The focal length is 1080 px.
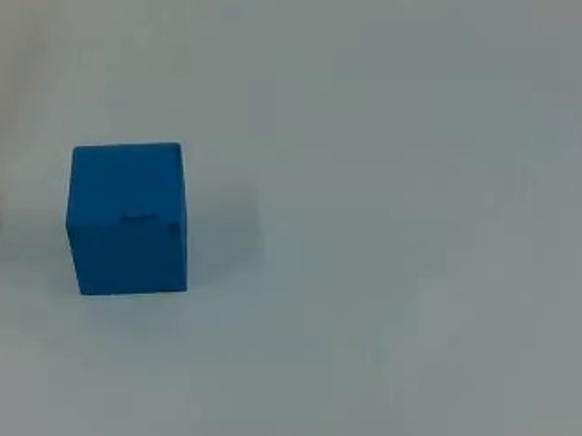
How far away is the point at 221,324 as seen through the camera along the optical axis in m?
0.484

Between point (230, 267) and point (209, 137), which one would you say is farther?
point (209, 137)

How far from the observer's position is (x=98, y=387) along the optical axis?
0.459 metres

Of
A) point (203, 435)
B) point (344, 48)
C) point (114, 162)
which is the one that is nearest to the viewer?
point (203, 435)

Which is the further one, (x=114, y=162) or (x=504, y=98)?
(x=504, y=98)

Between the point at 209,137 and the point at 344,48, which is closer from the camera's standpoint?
the point at 209,137

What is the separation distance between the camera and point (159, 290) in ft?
1.626

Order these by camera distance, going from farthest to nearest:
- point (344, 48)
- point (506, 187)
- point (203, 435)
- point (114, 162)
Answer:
1. point (344, 48)
2. point (506, 187)
3. point (114, 162)
4. point (203, 435)

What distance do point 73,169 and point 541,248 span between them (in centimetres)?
22.0

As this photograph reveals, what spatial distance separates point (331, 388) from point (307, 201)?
11.2 cm

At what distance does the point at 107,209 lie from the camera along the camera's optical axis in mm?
464

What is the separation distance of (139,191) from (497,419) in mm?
180

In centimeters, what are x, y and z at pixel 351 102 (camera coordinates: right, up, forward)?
(3.2, 6.2, 58.9)

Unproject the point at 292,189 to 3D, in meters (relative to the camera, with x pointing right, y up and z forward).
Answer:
(0.001, 0.014, 0.543)

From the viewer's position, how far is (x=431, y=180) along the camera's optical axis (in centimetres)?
54.9

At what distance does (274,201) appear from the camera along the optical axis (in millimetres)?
537

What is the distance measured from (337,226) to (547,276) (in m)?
0.099

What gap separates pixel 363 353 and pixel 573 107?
7.83 inches

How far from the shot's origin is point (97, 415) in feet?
1.474

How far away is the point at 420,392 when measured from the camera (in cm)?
46.1

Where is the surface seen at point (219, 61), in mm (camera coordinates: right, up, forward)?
(-40, 88, 612)

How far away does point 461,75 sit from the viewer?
0.605m

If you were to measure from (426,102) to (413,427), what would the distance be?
8.08 inches
